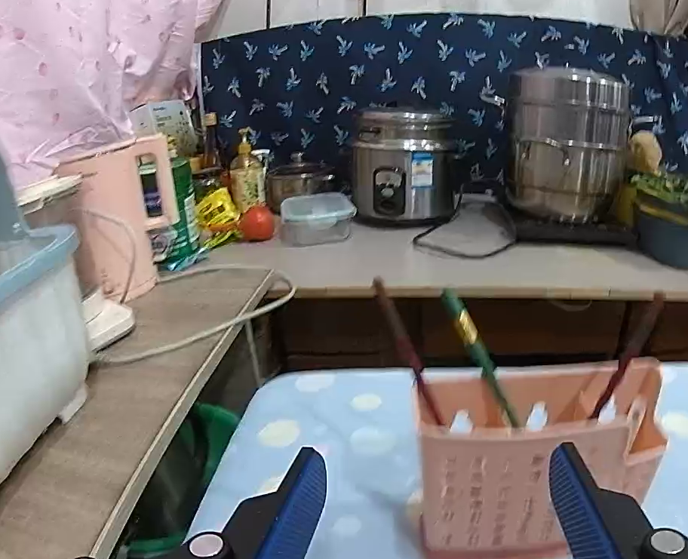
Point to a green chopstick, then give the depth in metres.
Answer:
(479, 357), 0.300 metres

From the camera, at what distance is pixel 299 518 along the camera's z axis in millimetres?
91

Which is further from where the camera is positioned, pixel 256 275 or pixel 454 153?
pixel 454 153

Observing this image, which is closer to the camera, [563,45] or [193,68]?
[563,45]

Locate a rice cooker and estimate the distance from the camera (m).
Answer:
[405,164], 0.959 m

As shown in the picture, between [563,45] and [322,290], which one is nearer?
[322,290]

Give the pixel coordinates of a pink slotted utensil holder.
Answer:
(532, 459)

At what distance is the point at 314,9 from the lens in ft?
3.960

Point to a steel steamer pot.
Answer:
[569, 142]

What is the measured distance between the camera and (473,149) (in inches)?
47.99

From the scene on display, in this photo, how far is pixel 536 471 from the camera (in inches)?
10.23

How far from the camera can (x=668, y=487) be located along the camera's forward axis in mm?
325

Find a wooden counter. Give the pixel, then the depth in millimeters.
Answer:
(56, 445), 383 millimeters

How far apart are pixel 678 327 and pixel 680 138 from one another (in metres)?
0.557

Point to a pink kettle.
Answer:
(121, 226)

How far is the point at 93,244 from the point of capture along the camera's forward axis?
0.634 m

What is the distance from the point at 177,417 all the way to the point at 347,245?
0.573 meters

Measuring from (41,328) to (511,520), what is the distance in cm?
42.8

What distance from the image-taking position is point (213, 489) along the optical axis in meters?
0.416

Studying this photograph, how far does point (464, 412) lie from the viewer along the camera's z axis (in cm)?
31.6

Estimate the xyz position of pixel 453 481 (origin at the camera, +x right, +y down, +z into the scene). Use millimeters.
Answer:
(67, 130, 272)

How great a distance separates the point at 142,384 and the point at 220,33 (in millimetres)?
1179

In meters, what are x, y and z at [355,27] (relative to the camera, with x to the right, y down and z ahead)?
(0.002, -0.676, 1.118)
